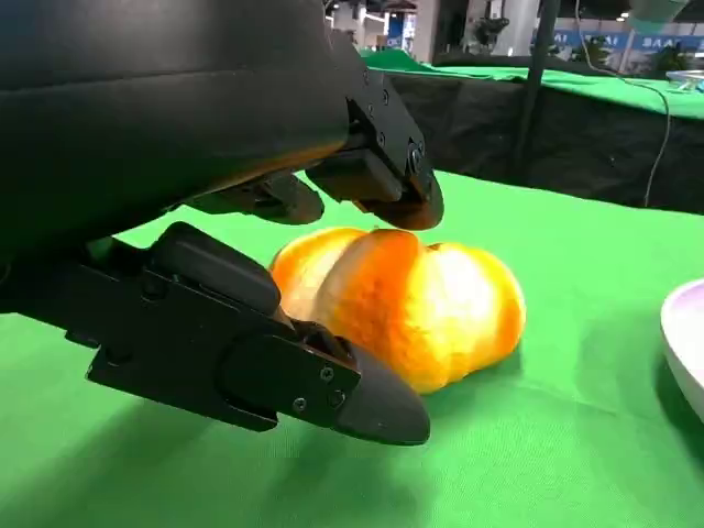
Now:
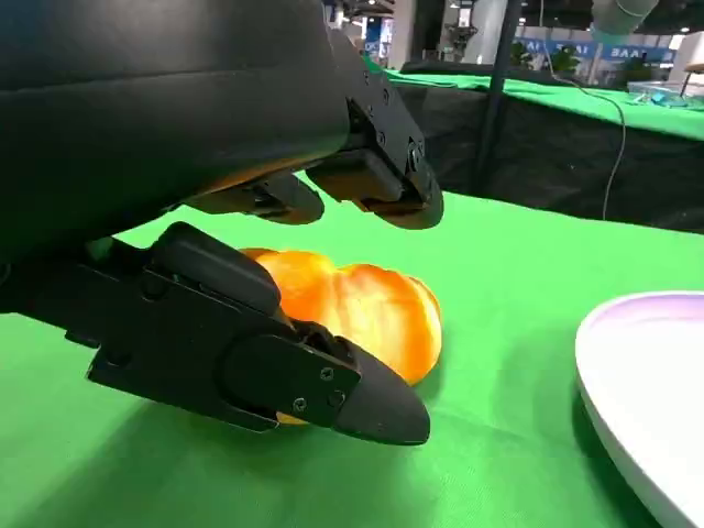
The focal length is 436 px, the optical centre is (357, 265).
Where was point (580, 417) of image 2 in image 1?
[670, 393]
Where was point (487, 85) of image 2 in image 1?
[525, 76]
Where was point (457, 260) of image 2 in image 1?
[514, 246]
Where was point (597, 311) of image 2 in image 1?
[678, 292]
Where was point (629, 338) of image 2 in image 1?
out of view
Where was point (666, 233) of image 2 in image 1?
out of view
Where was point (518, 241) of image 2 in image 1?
[573, 229]
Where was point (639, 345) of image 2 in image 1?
out of view
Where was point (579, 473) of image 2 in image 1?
[675, 447]
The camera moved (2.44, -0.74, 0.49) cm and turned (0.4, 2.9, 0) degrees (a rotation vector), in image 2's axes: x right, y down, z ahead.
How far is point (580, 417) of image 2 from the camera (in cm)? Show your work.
Match in image 1: (670, 393)
Lens distortion: small
With the camera's turn undone = (670, 393) rotated by (-0.4, -2.9, 0) degrees = (638, 392)
Parallax in x = 638 - 580 = 58 px
Pixels from centre = 638 - 357 = 281 px
Depth = (focal length * move right - pixels from centre * move ahead) / parallax = (436 * 2.44 - 281 * 0.49) / 58 = (1063.84 - 137.69) / 58 = 926.15 / 58 = 16.0 cm
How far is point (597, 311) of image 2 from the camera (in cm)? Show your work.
Match in image 1: (678, 292)
Lens distortion: small
With the camera's turn undone = (678, 292) rotated by (-0.4, -2.9, 0) degrees = (645, 294)
Parallax in x = 645 - 597 = 48 px
Pixels from centre = 645 - 357 = 288 px
Depth = (focal length * move right - pixels from centre * move ahead) / parallax = (436 * 2.44 - 288 * 0.49) / 48 = (1063.84 - 141.12) / 48 = 922.72 / 48 = 19.2 cm
